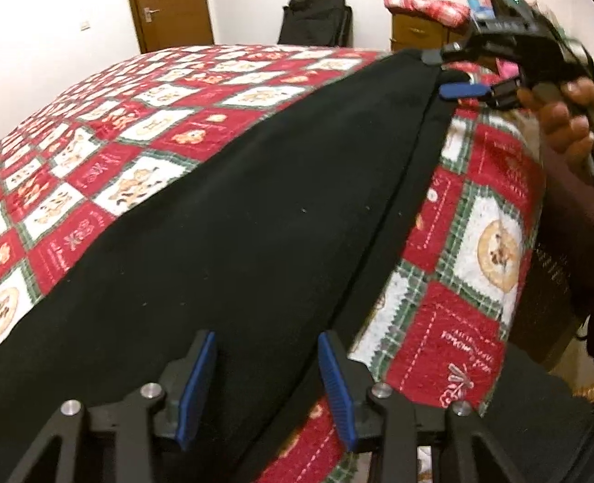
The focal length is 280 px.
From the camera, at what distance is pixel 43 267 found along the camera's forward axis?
0.155 meters

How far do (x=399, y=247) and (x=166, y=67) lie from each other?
807mm

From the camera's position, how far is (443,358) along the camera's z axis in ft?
0.432

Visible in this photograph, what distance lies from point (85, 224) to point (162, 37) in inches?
106.02

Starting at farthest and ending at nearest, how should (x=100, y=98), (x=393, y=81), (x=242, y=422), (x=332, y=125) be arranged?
(x=100, y=98)
(x=393, y=81)
(x=332, y=125)
(x=242, y=422)

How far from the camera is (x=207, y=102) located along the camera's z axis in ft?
1.063

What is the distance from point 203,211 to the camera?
6.44 inches

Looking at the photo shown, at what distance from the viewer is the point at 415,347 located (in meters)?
0.135

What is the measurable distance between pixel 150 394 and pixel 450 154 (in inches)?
9.97

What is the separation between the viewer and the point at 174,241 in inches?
5.88

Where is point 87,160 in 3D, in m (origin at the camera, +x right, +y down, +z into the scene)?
(-0.262, -0.111, 0.275)

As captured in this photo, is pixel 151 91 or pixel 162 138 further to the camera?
pixel 151 91

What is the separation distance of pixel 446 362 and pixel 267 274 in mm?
112

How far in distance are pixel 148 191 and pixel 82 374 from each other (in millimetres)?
159

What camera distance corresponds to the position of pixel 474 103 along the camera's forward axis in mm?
244

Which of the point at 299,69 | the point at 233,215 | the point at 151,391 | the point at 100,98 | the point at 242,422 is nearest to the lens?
the point at 151,391

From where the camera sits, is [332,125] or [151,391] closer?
[151,391]

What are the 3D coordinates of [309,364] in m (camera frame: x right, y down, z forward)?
(0.007, 0.056, 0.120)

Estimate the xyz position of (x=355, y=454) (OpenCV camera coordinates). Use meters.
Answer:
(0.030, 0.096, 0.100)

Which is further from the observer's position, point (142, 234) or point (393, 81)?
point (393, 81)

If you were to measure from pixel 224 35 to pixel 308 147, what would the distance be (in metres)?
3.077

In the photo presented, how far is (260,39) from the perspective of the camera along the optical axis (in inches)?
85.81

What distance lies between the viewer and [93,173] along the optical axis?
0.250 meters
